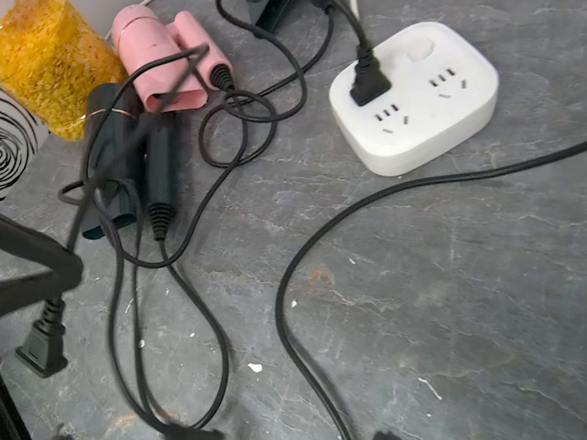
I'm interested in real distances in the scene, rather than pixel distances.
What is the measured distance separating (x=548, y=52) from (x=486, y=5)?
6.7 centimetres

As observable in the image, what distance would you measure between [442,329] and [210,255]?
0.189 m

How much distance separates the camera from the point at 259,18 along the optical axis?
0.406 meters

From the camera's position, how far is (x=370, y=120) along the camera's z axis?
30.1 centimetres

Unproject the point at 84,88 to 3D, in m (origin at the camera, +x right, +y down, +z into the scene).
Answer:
(-0.254, -0.149, 0.419)

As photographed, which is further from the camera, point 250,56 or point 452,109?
point 250,56

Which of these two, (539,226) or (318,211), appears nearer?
(539,226)

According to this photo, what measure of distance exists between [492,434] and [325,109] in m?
0.259

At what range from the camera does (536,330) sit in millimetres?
241

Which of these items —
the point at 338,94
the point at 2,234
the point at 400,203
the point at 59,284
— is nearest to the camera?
the point at 2,234

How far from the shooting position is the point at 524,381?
0.759 feet

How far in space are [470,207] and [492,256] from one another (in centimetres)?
3.5

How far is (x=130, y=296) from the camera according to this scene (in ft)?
1.115

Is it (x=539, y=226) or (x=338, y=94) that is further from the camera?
(x=338, y=94)

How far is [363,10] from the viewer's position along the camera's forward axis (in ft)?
1.293

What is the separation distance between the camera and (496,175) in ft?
0.938

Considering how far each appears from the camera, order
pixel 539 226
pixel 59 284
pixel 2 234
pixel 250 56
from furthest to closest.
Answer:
pixel 250 56
pixel 539 226
pixel 59 284
pixel 2 234

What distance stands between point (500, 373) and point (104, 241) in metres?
0.364

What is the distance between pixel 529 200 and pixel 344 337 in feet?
0.474

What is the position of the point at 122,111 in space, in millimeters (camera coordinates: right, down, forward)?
(-185, -109, 378)

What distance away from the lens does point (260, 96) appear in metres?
0.388

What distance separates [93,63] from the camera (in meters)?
0.419

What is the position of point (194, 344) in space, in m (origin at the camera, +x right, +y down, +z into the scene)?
(-0.084, 0.098, 0.298)
